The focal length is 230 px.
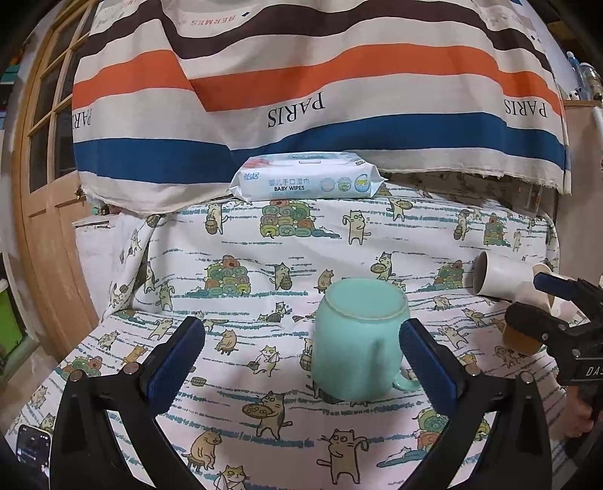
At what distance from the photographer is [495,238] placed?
0.336m

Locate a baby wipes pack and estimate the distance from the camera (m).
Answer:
[307, 181], 0.300 m

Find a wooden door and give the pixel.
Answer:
(41, 189)

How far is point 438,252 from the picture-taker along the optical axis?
343 mm

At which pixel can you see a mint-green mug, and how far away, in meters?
(358, 339), 0.155 meters

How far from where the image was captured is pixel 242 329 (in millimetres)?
281

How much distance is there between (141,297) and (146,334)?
0.079 metres

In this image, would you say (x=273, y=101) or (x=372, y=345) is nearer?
(x=372, y=345)

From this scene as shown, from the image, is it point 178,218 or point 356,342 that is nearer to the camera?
point 356,342

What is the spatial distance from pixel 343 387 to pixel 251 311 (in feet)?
0.669

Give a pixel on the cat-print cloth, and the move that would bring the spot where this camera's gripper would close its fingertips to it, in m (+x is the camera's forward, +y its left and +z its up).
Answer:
(244, 264), offset (0.207, 0.082, 0.016)

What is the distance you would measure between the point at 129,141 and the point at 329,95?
0.328 meters

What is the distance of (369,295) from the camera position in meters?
0.183

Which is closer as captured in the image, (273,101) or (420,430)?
(420,430)

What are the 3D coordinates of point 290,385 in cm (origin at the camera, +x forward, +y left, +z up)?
(19.6, 1.0, -12.8)

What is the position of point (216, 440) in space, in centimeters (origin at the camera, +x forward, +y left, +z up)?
(13.1, 6.8, -15.1)

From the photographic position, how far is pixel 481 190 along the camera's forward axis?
1.496ft

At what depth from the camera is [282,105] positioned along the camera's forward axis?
350 mm

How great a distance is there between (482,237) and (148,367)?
0.482 metres

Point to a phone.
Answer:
[33,449]

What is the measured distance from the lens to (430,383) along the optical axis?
6.9cm

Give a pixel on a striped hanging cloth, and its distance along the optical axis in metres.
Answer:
(320, 94), 0.328 metres

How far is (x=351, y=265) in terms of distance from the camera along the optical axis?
13.51 inches
